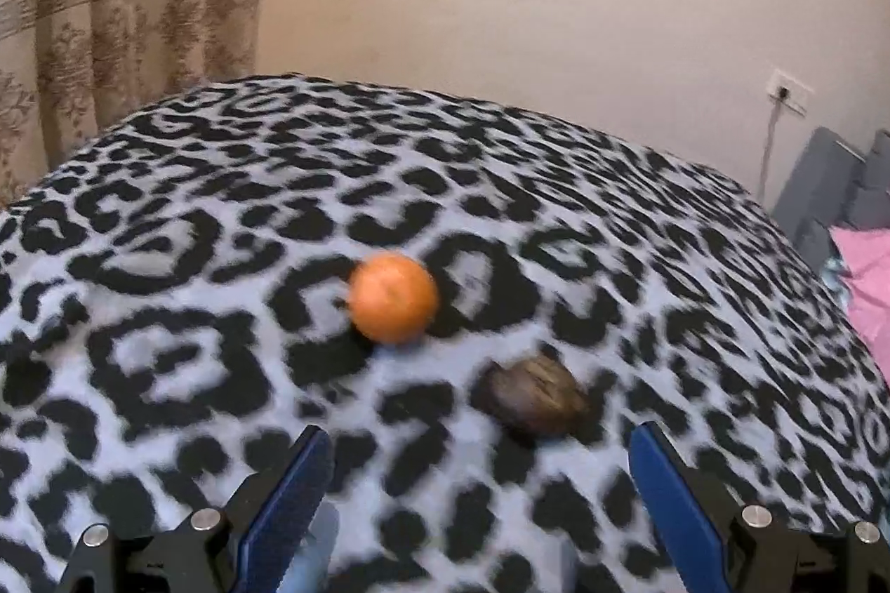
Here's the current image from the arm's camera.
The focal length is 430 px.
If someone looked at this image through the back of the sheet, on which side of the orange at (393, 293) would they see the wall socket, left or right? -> left
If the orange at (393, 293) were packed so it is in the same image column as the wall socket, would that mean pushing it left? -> no
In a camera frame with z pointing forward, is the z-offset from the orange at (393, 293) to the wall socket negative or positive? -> positive
